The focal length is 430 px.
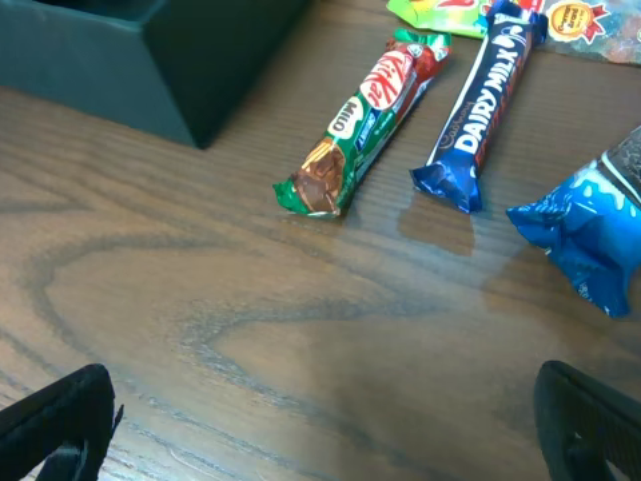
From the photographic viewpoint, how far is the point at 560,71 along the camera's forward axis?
0.253 metres

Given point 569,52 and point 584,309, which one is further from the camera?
point 569,52

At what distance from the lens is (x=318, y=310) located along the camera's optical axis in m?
0.196

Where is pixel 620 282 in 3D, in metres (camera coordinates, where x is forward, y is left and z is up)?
(0.172, -0.119, -0.017)

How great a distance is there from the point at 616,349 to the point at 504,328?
0.143 feet

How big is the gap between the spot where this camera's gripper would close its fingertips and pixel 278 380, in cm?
9.3

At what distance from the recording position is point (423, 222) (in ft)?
0.698

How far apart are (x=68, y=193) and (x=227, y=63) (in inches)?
4.59

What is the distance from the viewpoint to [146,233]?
225 millimetres

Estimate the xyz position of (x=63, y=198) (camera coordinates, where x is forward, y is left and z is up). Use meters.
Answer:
(0.242, 0.145, 0.024)

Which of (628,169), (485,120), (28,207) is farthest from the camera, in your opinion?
(28,207)

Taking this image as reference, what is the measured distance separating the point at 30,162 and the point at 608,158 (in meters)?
0.306

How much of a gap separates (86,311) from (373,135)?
0.541 ft

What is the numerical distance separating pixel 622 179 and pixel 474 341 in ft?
0.286

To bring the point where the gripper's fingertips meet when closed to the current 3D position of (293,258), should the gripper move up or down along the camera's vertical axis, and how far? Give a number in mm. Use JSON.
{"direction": "up", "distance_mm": 26}

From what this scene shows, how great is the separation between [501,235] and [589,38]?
13.7cm

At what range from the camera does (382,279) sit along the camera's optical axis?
0.200 meters

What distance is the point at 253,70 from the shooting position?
0.885ft

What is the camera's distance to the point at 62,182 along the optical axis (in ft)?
0.813

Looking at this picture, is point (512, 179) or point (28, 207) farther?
point (28, 207)

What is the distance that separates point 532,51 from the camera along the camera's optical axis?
0.262 m

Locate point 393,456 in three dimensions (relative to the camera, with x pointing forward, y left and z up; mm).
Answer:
(165, -28, -82)

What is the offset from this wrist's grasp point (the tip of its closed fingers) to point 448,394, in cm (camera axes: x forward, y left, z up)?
(7.9, -5.2, -2.7)

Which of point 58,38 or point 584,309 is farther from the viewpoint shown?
point 58,38

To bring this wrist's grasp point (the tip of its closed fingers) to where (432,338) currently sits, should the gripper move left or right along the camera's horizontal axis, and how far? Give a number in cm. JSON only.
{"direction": "right", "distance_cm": 4.9}

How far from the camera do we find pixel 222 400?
18.1 cm

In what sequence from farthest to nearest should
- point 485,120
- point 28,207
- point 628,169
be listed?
1. point 28,207
2. point 485,120
3. point 628,169
